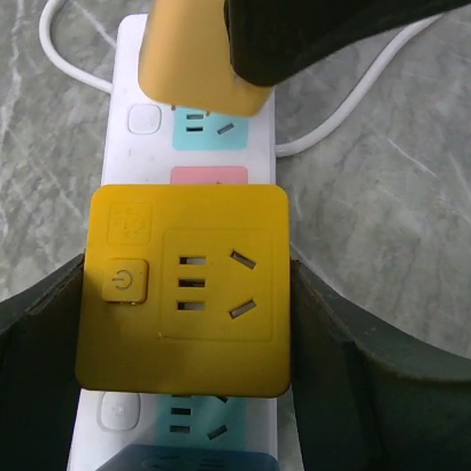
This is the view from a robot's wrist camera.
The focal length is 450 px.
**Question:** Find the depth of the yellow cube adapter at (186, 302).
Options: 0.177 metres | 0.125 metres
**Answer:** 0.125 metres

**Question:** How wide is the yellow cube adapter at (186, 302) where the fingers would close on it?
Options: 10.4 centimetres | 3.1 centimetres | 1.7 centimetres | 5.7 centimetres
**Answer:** 5.7 centimetres

